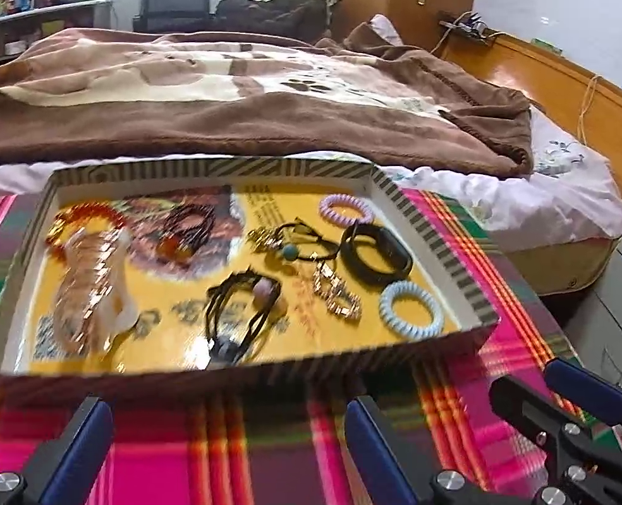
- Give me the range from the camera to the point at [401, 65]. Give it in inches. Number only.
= 58.5
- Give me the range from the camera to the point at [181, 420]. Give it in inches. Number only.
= 7.2
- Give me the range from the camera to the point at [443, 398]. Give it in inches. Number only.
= 9.2
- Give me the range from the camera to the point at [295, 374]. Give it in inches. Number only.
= 8.0
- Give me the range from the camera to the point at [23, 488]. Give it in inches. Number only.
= 2.2
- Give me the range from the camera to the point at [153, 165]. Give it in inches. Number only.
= 13.2
